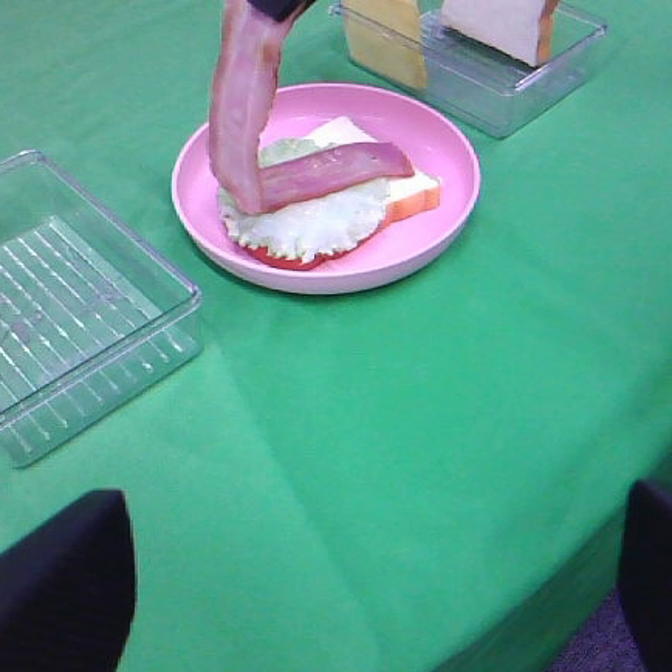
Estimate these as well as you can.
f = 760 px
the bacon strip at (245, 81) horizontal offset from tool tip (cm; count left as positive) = 6.6
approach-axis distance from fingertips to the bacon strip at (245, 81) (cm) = 34.0
